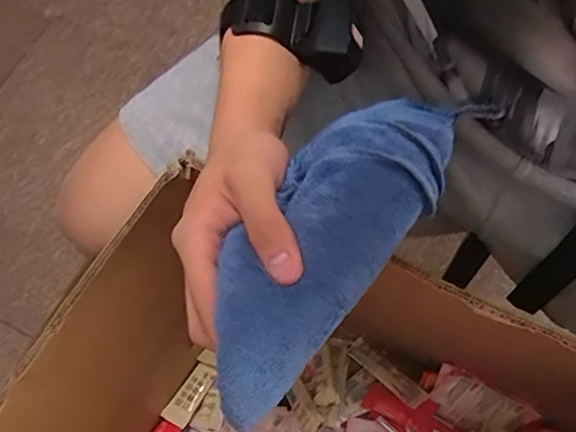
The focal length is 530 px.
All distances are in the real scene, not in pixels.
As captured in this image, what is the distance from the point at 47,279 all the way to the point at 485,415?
0.853 m

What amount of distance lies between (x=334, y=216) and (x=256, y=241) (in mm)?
44

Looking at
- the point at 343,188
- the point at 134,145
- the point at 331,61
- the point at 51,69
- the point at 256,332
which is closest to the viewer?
the point at 256,332

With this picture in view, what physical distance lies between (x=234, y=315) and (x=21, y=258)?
3.162ft

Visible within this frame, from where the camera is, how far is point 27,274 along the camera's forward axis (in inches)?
42.54

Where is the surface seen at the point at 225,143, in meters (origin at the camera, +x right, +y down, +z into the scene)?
(-0.036, -0.043, 0.330)

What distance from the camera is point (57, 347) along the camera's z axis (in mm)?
374

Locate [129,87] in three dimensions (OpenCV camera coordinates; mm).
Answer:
(-343, -278, 1236)

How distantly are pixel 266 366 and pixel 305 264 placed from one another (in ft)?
0.190

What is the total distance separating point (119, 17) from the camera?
1287mm

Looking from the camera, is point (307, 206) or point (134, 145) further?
point (134, 145)

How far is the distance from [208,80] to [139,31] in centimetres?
87.2

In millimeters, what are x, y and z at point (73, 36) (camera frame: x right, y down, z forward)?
(-479, -400, 1297)

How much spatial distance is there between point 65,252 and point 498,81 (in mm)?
953

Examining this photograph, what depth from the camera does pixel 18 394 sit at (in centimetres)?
35.7

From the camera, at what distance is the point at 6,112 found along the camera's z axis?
121.2 cm

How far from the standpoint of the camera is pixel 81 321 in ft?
1.263

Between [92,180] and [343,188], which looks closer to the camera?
[343,188]

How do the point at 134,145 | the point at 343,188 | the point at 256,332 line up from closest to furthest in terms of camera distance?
the point at 256,332 → the point at 343,188 → the point at 134,145

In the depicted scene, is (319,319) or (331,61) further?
(331,61)

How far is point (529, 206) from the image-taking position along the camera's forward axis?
0.461m

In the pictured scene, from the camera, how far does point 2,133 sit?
1195 millimetres

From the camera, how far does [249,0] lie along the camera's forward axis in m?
0.370
